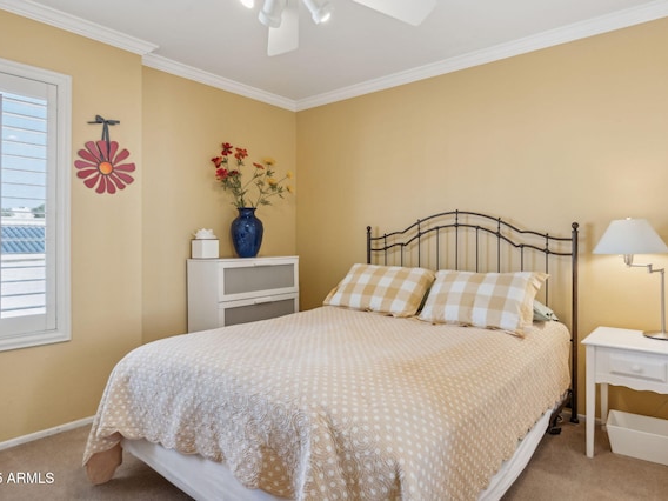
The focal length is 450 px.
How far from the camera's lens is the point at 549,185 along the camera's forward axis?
9.57ft

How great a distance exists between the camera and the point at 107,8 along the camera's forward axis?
2.60 meters

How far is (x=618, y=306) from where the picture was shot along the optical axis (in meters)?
2.66

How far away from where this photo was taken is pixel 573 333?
9.11 ft

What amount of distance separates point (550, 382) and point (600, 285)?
810mm

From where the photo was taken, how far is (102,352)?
295 cm

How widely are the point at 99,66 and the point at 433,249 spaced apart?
2.63 m

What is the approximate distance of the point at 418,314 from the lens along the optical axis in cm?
298

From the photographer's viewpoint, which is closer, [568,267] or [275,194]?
[568,267]

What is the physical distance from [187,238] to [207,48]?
1407 mm

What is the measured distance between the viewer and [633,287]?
8.54 feet

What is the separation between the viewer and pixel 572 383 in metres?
2.79

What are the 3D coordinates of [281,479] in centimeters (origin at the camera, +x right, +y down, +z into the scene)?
(-17, 74, 146)

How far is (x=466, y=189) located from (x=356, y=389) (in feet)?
7.23

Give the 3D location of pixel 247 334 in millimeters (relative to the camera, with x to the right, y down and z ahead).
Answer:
(-455, 444, 2368)

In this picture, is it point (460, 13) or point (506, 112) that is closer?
point (460, 13)

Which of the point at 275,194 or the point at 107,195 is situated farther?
the point at 275,194

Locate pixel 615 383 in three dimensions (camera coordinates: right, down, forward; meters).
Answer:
(1.45, 0.69, 2.26)

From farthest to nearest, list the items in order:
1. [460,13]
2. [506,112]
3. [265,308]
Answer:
[265,308], [506,112], [460,13]

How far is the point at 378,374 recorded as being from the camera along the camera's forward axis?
1.66 meters

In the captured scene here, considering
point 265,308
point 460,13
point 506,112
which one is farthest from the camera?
point 265,308

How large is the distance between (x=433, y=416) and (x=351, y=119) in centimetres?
310

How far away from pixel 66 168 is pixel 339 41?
190 centimetres
